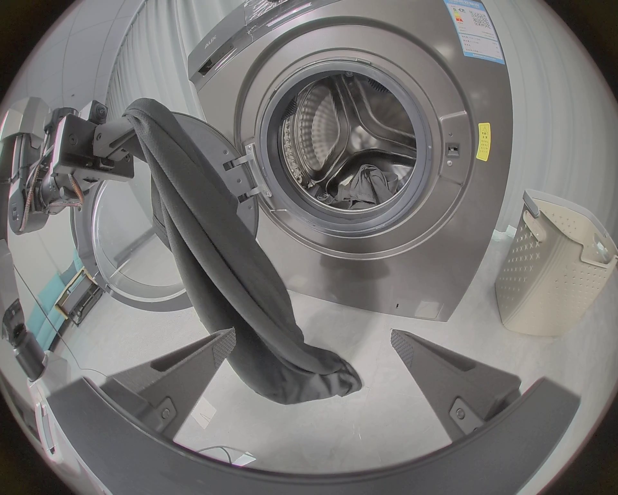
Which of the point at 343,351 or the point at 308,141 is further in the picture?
the point at 308,141

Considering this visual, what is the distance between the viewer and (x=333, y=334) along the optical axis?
0.50 metres

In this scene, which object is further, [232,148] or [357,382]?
[357,382]

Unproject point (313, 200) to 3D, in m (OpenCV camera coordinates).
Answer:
(0.011, -0.126, 0.442)

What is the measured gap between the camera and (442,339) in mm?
374

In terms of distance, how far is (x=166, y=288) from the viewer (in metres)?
0.32

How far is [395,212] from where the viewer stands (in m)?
0.29

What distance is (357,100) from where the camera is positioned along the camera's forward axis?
39.8 centimetres

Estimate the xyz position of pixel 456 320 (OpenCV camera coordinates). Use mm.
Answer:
(465, 234, 398)

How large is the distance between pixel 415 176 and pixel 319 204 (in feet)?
0.83

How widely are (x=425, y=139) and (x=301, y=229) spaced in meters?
0.33

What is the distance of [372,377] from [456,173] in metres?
0.50

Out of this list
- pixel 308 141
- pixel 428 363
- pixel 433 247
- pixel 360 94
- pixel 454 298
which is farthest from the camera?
pixel 308 141

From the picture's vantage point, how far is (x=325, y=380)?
14.27 inches

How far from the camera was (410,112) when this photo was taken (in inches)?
7.02

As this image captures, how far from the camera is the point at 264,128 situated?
29.0 cm

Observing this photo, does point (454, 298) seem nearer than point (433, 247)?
No

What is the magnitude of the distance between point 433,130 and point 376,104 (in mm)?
331

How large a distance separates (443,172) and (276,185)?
0.33m

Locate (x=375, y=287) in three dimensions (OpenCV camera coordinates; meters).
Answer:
(0.178, 0.110, 0.431)

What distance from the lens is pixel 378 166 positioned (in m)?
0.50

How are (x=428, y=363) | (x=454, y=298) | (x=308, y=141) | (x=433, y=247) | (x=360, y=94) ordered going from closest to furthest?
1. (x=428, y=363)
2. (x=433, y=247)
3. (x=454, y=298)
4. (x=360, y=94)
5. (x=308, y=141)

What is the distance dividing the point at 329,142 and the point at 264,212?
35.0 centimetres
